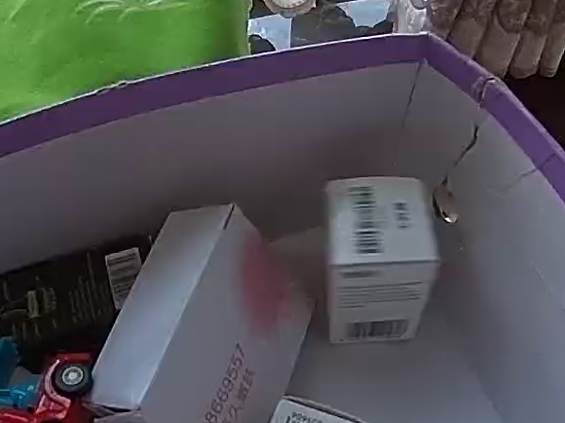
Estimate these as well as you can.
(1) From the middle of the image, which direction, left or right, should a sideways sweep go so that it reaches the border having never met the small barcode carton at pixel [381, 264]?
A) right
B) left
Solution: B) left
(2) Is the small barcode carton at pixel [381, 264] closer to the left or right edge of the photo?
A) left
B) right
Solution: B) right
